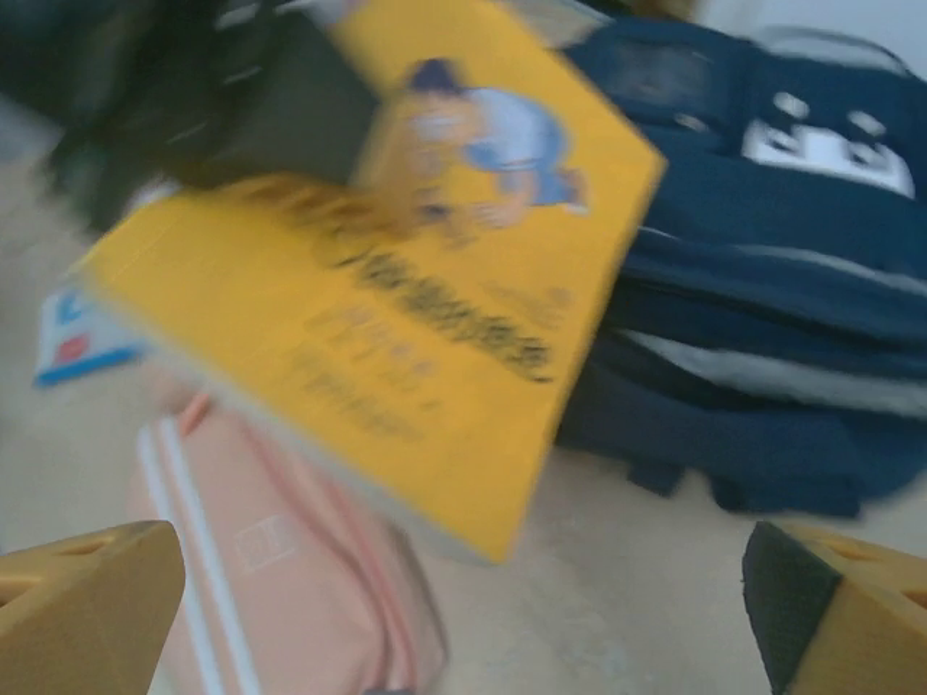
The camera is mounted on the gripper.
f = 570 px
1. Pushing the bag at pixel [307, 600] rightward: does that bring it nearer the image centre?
Yes
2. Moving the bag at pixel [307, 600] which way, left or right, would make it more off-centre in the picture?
Left
